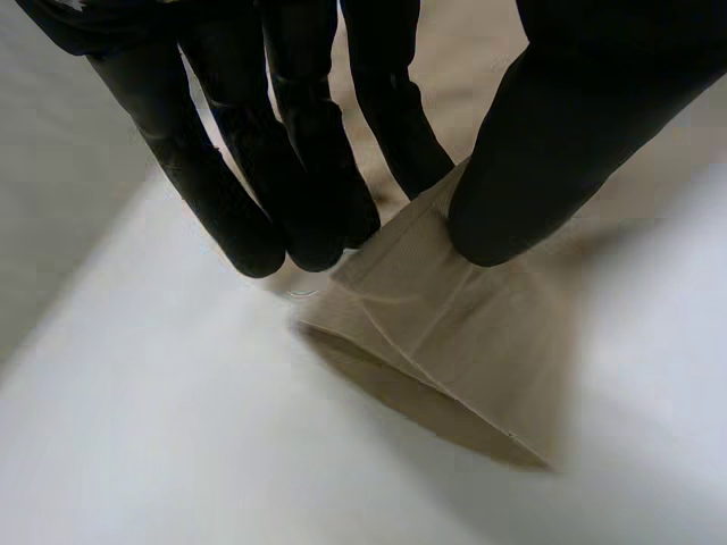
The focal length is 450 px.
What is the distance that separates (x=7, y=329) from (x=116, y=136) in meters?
0.291

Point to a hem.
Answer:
[454, 328]

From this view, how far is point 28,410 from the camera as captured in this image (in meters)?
0.483

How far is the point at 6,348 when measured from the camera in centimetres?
57.9

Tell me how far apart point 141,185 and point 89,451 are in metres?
0.394

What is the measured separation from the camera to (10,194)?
1.781 feet

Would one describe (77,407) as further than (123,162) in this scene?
No

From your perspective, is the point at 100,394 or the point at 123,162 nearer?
the point at 100,394

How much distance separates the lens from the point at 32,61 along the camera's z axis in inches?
20.73

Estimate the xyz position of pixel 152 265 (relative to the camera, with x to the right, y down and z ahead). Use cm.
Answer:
(-24.2, -1.3, 50.8)

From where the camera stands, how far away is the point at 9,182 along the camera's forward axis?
1.769ft

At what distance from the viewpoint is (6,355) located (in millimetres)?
580

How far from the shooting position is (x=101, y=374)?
43.8 cm

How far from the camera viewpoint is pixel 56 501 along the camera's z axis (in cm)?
37.5

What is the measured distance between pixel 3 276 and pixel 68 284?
0.070 metres

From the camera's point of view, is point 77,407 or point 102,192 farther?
point 102,192

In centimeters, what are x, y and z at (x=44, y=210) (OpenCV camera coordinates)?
(-41.4, -8.5, 57.2)

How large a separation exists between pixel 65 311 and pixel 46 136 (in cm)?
22.1
